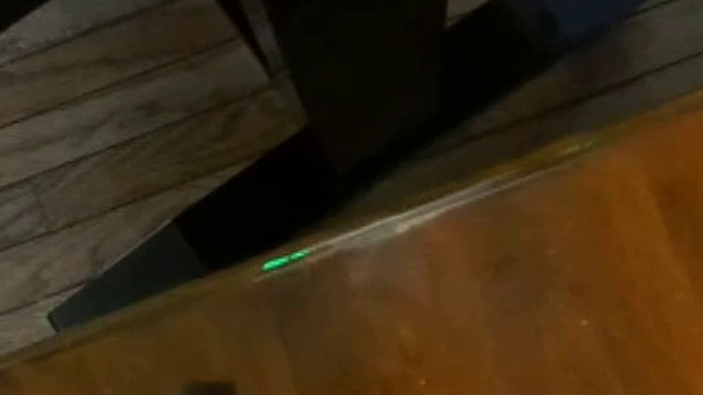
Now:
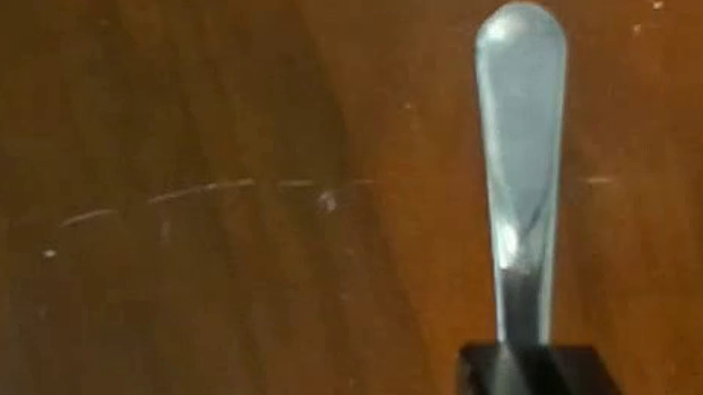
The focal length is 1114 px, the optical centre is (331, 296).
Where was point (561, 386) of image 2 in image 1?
on the gripper
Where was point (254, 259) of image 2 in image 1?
out of view
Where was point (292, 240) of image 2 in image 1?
out of view
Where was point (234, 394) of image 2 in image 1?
out of view
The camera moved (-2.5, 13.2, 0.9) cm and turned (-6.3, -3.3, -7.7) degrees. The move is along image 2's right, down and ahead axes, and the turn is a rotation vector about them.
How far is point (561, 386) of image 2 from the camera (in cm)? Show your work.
Match in image 1: it moves with the camera, so can't triangulate
Depth by eye ≈ 15.6 cm
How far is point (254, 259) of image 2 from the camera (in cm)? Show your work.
Match in image 1: out of view, so can't triangulate
Depth by eye ≈ 25.9 cm
